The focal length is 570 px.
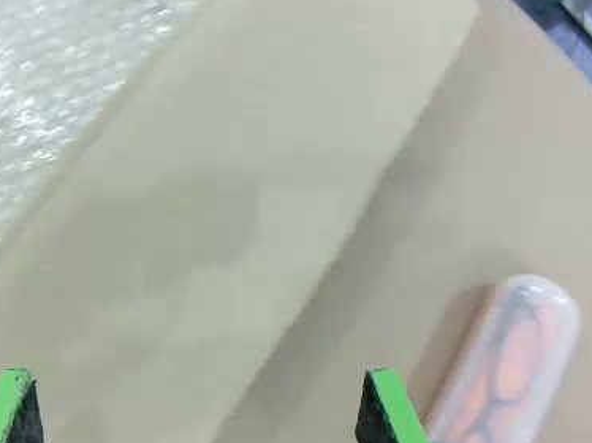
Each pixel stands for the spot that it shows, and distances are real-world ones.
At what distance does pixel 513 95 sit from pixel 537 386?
0.18 meters

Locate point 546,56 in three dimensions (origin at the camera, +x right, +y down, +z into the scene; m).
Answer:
(0.178, -0.116, 0.366)

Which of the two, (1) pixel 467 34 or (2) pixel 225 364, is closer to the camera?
(2) pixel 225 364

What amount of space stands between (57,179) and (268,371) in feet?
0.50

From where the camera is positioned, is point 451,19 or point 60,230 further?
point 451,19

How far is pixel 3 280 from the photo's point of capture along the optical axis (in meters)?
0.15

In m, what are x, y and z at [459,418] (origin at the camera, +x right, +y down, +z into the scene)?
(0.093, 0.108, 0.298)

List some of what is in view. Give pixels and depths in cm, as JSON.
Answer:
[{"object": "pale pink translucent oblong case", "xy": [504, 366], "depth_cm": 31.1}]

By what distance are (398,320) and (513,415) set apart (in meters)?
0.10

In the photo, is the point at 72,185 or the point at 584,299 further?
the point at 584,299

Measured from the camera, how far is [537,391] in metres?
0.32

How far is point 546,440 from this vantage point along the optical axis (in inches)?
12.67

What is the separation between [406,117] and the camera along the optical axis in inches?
11.07

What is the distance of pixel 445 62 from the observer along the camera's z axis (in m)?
0.30

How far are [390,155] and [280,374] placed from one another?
0.391 ft

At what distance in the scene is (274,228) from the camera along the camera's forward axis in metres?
0.23

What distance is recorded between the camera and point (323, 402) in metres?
0.28

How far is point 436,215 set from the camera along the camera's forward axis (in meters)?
0.31
